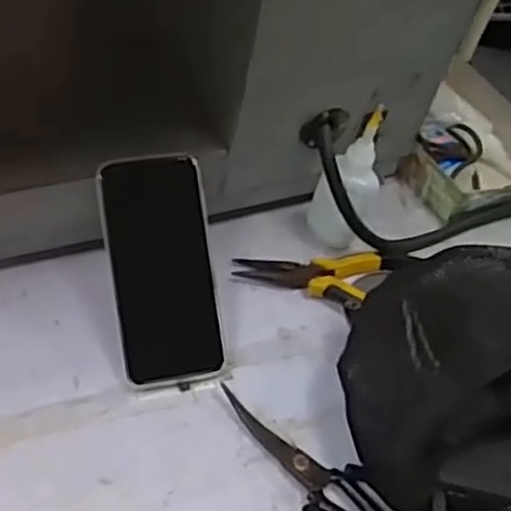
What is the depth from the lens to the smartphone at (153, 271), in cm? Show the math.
Opposite edges: (144, 157), (177, 385)
Real size across the view ≈ 16.9 cm
Size in pixels = √((177 - 144)² + (385 - 157)²) = 230 px
Focal length ≈ 740 px
Depth = focal length · real size / size in pixels = 740 · 16.9 / 230 = 54.4 cm
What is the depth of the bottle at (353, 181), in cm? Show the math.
Opposite edges: (384, 106), (317, 240)
Real size across the view ≈ 12.0 cm
Size in pixels = √((384 - 317)² + (240 - 106)²) = 150 px
Depth = focal length · real size / size in pixels = 740 · 12.0 / 150 = 59.2 cm
